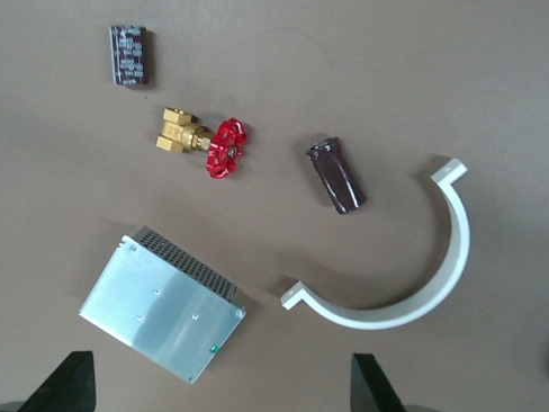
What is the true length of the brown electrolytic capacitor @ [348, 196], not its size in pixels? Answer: Roughly 64 mm at its longest.
